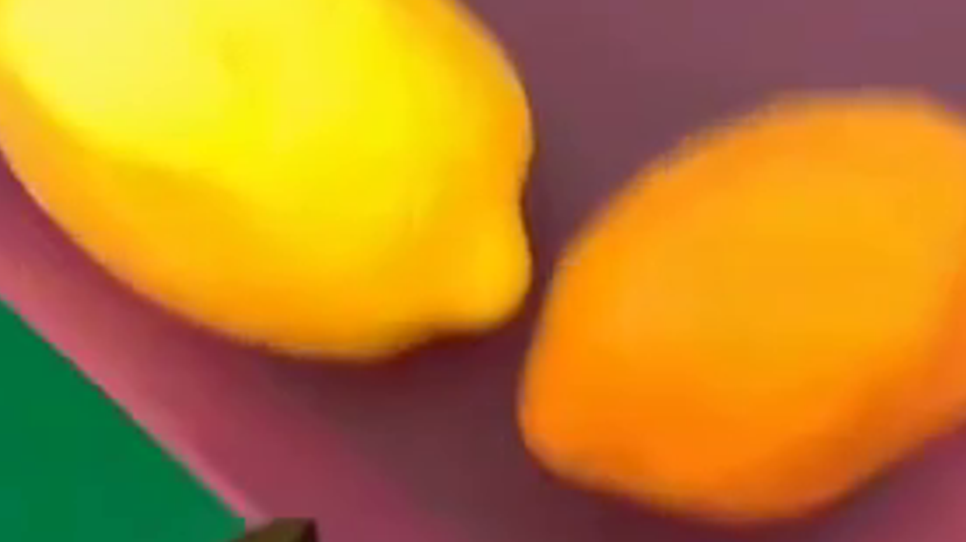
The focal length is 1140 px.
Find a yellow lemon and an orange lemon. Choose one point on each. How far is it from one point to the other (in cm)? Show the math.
Yellow lemon: pixel (250, 103), depth ≈ 15.4 cm
Orange lemon: pixel (785, 305), depth ≈ 15.3 cm
Offset across the image ≈ 7.8 cm
Depth offset = 15.4 − 15.3 = 0.1 cm
Straight-line distance = √(offset across the image² + depth offset²) = √(7.8² + 0.1²) = 7.8 cm
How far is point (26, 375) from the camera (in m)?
0.208
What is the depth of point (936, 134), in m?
0.159
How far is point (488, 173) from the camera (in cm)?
16.9
